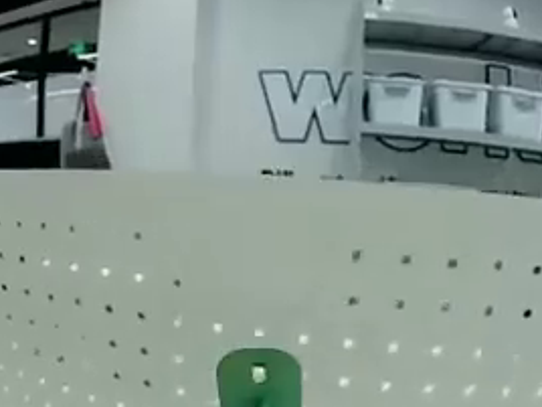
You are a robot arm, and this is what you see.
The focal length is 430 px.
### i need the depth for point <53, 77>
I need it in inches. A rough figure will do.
134 in

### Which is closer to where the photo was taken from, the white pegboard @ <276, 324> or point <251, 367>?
point <251, 367>

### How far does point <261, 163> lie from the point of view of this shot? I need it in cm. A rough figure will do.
267 cm

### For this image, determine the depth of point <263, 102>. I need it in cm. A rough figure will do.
264 cm

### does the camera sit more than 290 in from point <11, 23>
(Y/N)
N

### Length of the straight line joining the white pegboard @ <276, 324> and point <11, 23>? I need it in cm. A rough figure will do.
453 cm

